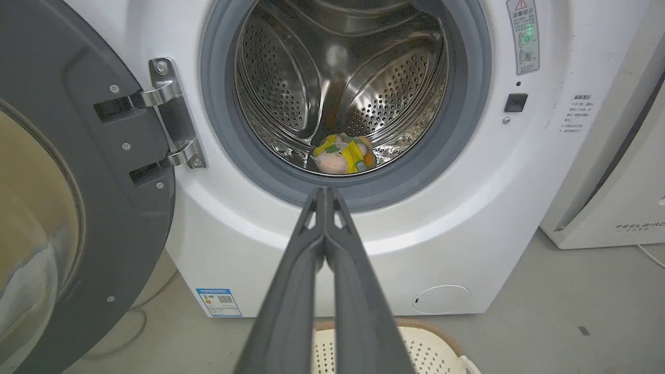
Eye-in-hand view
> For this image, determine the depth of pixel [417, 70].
About 0.650 m.
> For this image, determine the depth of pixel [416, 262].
About 0.437 m.
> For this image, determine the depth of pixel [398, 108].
About 0.701 m.
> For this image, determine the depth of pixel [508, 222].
About 0.382 m.
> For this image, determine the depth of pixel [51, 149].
About 0.221 m.
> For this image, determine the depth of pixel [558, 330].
About 0.526 m.
